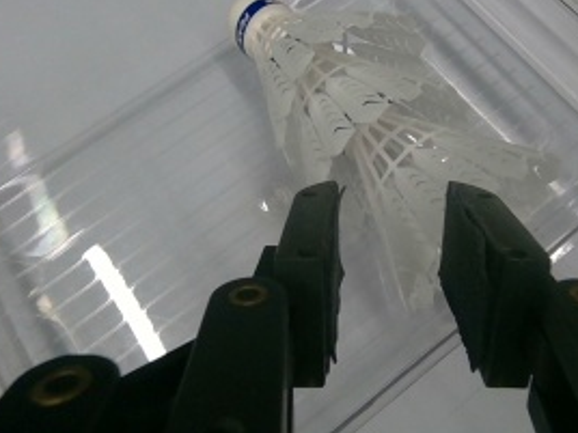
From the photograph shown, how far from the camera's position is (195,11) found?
0.228 metres

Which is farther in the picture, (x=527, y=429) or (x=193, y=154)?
(x=193, y=154)

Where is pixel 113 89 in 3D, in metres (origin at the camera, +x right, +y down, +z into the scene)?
(-0.078, -0.058, 0.223)

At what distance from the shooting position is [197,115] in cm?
21.2

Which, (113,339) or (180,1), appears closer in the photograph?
(113,339)

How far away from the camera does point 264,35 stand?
172 mm

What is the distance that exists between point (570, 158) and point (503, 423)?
0.108 meters

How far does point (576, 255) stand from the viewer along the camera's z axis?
0.168 metres

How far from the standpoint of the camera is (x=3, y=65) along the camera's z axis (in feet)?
0.777

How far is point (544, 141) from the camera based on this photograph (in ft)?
0.599

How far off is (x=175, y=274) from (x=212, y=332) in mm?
130

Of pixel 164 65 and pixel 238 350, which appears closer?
pixel 238 350

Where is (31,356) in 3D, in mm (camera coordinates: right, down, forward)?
(-97, 53, 193)

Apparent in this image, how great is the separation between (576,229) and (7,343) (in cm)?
22.6

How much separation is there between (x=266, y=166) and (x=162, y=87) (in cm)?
6.3

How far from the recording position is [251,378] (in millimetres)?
58

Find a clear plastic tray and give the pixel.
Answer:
(115, 201)

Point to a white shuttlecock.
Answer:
(363, 104)

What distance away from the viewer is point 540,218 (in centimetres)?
17.4
